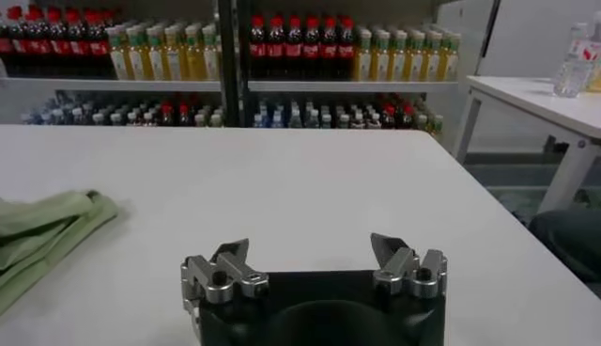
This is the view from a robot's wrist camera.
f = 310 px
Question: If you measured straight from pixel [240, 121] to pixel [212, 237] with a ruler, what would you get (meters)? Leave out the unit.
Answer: 0.98

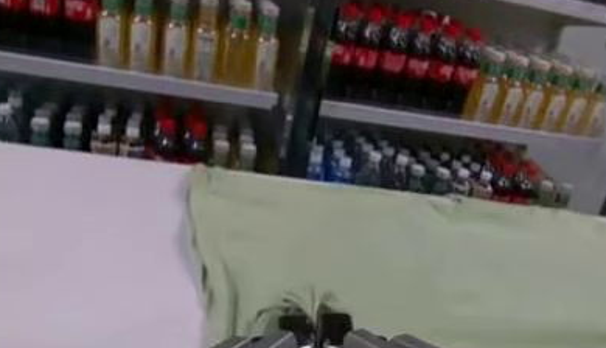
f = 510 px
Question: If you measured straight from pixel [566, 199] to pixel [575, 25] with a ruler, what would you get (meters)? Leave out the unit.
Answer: 0.59

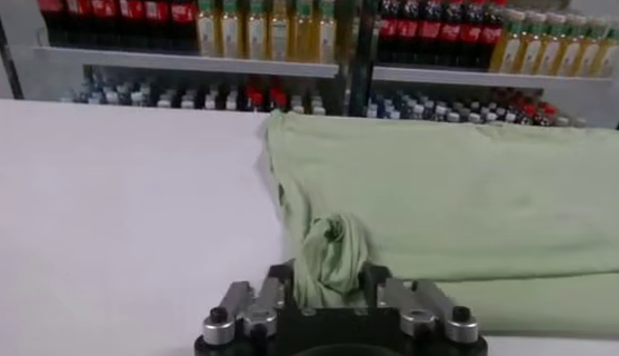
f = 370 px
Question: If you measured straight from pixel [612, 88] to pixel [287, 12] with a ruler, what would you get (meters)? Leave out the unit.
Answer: 1.17

